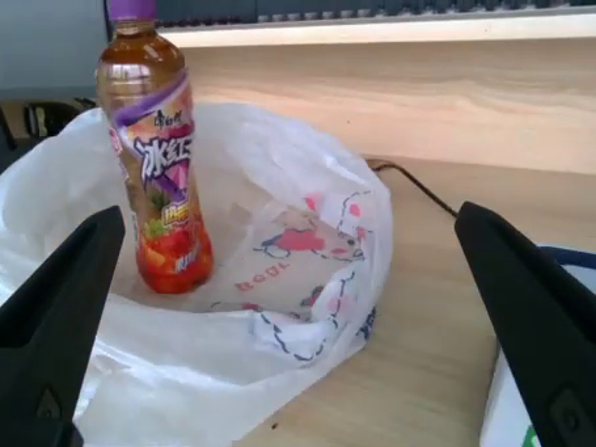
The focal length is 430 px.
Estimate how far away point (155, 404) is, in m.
0.228
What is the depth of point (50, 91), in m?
0.625
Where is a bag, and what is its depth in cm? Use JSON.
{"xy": [208, 354], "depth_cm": 25.6}
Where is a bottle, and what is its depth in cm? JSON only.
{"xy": [146, 97], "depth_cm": 28.0}
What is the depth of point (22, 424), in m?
0.064
